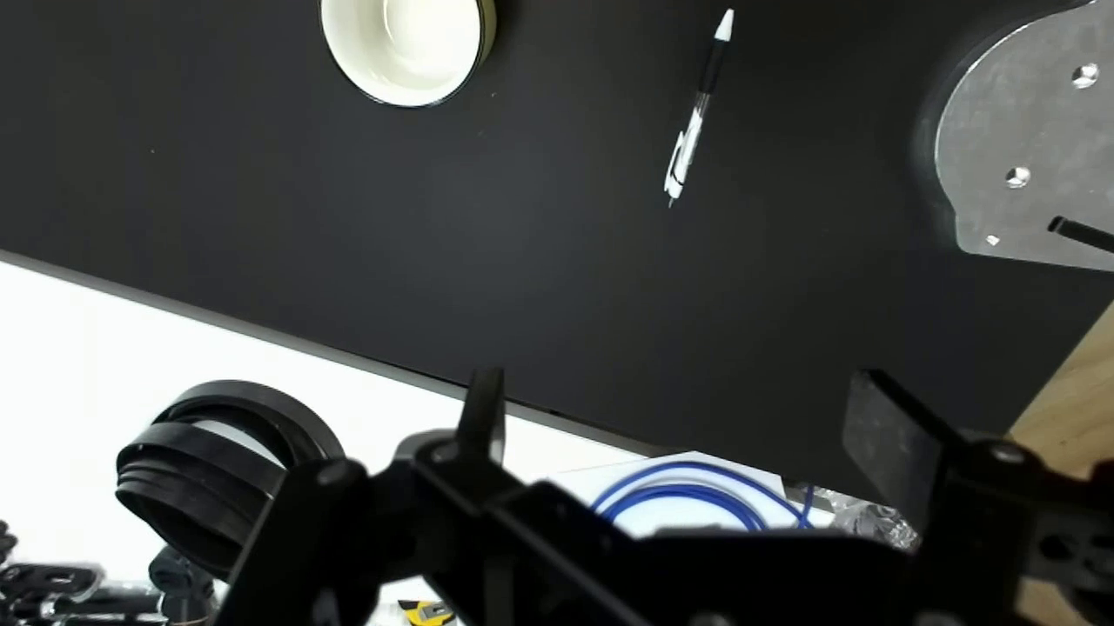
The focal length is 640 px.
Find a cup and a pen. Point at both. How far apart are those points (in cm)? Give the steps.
Cup: pixel (413, 49), depth ≈ 39.4 cm
Pen: pixel (686, 148), depth ≈ 47.0 cm
Difference in the image plane ≈ 18.8 cm
Depth difference = 47.0 − 39.4 = 7.6 cm
Straight-line distance = √(difference in the image plane² + depth difference²) = √(18.8² + 7.6²) = 20.3 cm
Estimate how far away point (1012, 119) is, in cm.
43.6
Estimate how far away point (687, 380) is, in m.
0.58
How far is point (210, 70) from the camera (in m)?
0.47
